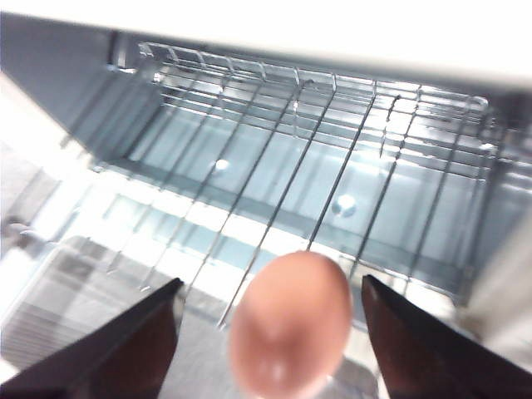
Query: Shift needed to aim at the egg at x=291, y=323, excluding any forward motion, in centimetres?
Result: Approximately 0.6 cm right and 1.8 cm down.
